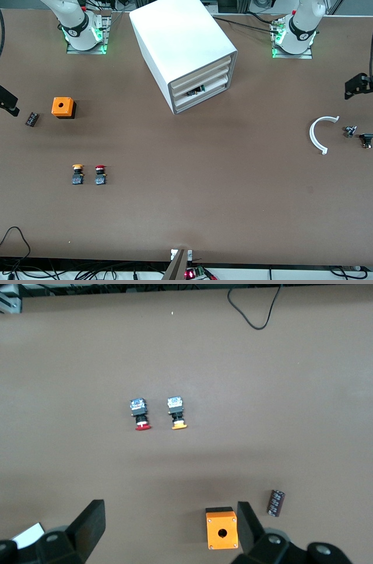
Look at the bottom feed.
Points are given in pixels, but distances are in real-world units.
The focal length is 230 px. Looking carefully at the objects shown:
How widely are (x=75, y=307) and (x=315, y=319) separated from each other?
2.056 ft

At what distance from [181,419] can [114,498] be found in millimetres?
279

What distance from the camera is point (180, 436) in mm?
593

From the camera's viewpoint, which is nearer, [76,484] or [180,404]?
[180,404]

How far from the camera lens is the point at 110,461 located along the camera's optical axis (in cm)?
59.9

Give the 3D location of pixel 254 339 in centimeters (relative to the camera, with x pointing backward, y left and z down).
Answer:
(-58.1, -17.3, -22.2)

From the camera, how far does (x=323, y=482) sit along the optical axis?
0.589 m

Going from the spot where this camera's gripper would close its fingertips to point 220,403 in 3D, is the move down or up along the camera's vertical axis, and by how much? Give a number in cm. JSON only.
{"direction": "up", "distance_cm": 11.6}

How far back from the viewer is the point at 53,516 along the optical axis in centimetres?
60.7

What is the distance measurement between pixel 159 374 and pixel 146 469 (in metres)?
0.254

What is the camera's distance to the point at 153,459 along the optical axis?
596mm

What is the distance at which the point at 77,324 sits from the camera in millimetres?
590

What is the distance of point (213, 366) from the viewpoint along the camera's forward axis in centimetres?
58.5

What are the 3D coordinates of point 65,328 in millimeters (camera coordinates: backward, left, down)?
(-591, 324, -254)

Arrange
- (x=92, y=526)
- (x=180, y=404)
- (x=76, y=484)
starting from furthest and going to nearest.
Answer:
(x=76, y=484) → (x=180, y=404) → (x=92, y=526)

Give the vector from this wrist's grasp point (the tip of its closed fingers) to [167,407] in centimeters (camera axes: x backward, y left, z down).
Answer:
(-42.7, 4.4, -10.5)

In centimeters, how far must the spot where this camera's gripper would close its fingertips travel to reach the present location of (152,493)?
46.0

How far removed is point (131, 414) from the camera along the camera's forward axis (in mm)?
588

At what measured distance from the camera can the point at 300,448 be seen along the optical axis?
0.587 m

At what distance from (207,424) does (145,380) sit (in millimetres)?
199

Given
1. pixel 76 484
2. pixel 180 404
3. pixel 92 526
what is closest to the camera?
pixel 92 526

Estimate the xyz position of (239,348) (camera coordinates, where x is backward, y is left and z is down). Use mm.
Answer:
(-582, -133, -196)

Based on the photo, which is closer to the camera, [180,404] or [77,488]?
[180,404]

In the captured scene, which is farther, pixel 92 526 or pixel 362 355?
pixel 362 355

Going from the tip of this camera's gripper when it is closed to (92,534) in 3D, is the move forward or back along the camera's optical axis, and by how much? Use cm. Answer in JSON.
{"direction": "back", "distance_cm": 3.4}

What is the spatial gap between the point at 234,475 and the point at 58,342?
585mm

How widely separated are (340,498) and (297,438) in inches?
7.80
